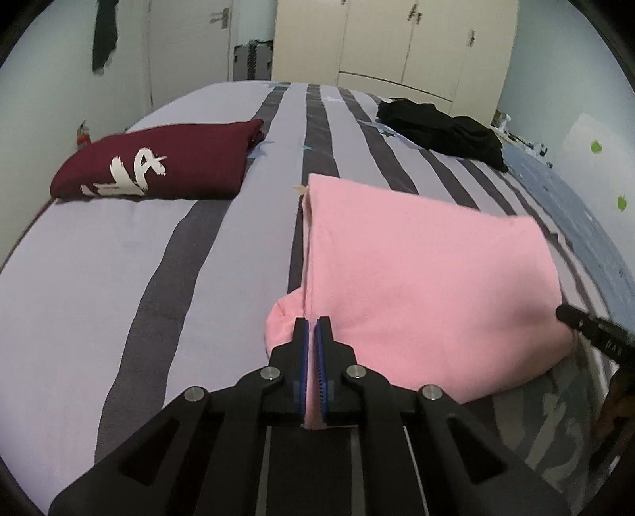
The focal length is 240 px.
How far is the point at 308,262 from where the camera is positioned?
14.8cm

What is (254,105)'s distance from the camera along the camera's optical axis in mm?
449

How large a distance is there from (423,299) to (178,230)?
0.615 ft

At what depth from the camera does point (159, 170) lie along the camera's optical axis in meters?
0.20

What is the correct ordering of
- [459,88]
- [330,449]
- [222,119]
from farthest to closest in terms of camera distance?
[459,88] > [222,119] > [330,449]

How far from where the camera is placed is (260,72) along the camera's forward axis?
3.843 ft

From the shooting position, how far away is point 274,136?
0.32 meters

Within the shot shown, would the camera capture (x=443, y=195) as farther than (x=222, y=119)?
No

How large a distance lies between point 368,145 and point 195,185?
0.26m

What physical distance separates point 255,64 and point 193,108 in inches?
43.50

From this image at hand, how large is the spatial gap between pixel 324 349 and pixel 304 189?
171mm

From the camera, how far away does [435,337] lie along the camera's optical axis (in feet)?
0.40

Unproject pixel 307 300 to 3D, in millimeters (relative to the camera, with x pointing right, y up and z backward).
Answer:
(-2, -22, -130)

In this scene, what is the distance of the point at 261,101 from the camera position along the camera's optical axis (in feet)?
1.57

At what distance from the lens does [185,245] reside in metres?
0.17

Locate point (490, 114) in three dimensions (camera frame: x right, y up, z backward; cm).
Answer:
(128.9, 105.0, -117.2)

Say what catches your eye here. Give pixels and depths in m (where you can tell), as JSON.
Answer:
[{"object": "grey suitcase", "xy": [252, 60], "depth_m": 1.103}, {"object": "striped bed", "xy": [99, 278]}, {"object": "cream wardrobe", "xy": [397, 44]}, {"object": "pink garment", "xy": [417, 270], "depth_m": 0.148}, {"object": "folded maroon garment", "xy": [159, 163], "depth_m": 0.199}]

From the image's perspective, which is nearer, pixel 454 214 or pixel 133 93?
pixel 454 214
